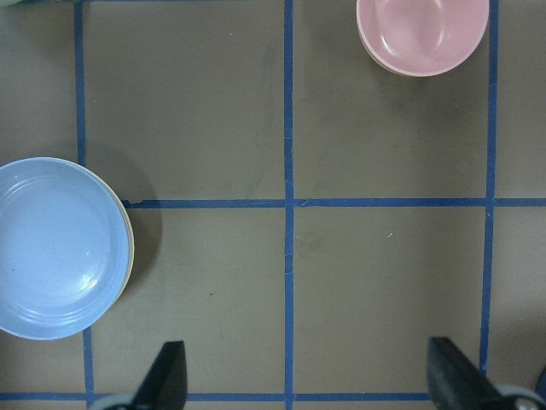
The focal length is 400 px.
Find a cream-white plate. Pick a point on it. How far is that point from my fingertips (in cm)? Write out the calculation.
Where the fingertips would meet: pixel (303, 348), depth ≈ 16.0 cm
Cream-white plate: pixel (130, 245), depth ≈ 45.0 cm
Ahead = object depth - fingertip depth = 45.0 - 16.0 = 29.0 cm
Right of the fingertips ≈ -17.6 cm
Down from the fingertips ≈ -1.2 cm
Straight-line distance = √(ahead² + right² + down²) = √(29.0² + (-17.6)² + (-1.2)²) = 33.9 cm
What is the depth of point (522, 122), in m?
0.465
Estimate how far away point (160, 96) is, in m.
0.466
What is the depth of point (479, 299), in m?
0.477
